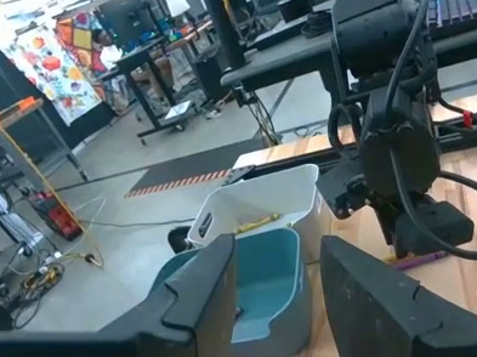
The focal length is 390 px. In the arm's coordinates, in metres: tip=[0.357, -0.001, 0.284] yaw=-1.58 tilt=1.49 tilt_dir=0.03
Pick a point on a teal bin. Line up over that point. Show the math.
Teal bin: pixel (271, 332)
Where the gripper would land: below the picture
Error right in the picture ~ -0.077 m
Error up in the picture ~ 0.201 m
Picture right, in the arm's axes = (cos(yaw), sin(yaw)) = (cos(-1.58), sin(-1.58)) = (-0.009, -1.000)
Picture up, in the arm's axes = (-sin(yaw), cos(yaw)) = (1.000, -0.009)
Move = error right * picture right + error up * picture up = -0.077 * (-0.009, -1.000) + 0.201 * (1.000, -0.009) = (0.202, 0.075) m
New position = tip + move = (0.357, -0.001) + (0.202, 0.075) = (0.559, 0.074) m
Distance to move = sqrt(0.202**2 + 0.075**2) = 0.215 m
Lined up already (within 0.02 m)? 0.215 >= 0.02, so no
